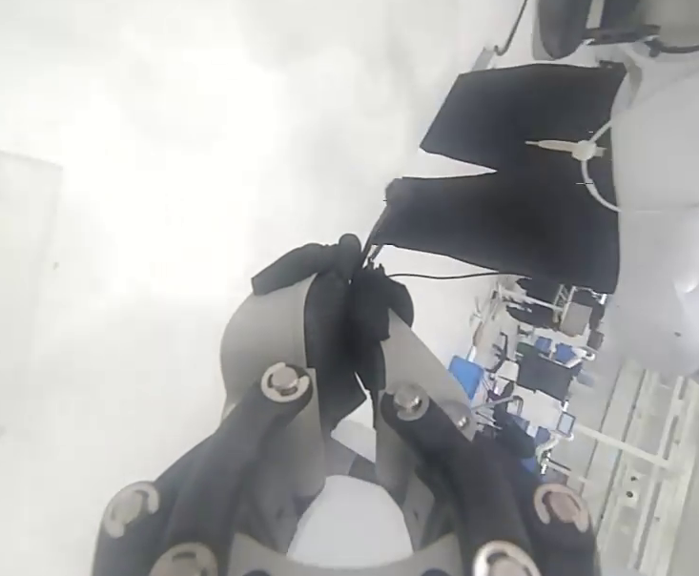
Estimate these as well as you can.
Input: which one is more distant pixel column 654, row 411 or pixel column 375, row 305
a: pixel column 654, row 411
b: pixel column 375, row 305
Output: a
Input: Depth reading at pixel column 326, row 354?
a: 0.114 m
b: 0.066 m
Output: a
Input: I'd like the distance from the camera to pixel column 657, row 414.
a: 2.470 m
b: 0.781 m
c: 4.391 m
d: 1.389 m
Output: c
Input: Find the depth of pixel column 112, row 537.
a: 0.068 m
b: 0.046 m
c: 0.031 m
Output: a
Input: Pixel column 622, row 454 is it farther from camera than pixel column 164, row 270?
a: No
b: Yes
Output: b
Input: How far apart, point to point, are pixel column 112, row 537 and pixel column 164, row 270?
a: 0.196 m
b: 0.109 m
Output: a
